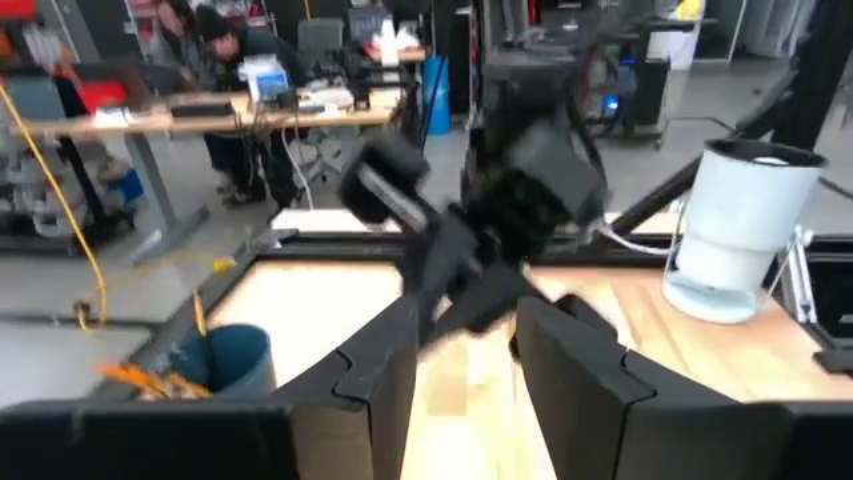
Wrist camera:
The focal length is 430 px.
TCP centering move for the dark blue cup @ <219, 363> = Left 18.6 cm, down 15.9 cm.
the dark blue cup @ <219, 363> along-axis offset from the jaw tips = 20.3 cm.
